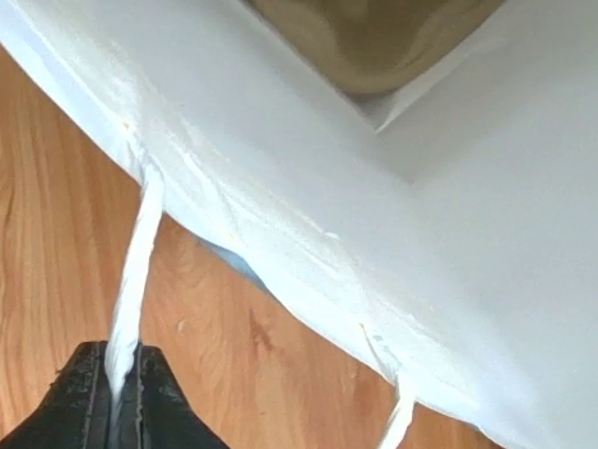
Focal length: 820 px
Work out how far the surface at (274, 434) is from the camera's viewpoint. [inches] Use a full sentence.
The distance between the lens and the surface at (274, 434) is 15.8 in.
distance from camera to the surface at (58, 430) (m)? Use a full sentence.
The camera is separated from the surface at (58, 430) by 0.095 m.
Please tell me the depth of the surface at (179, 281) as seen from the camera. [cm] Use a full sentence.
The surface at (179, 281) is at a depth of 37.1 cm.
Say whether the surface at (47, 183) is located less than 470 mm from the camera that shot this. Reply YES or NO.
YES.
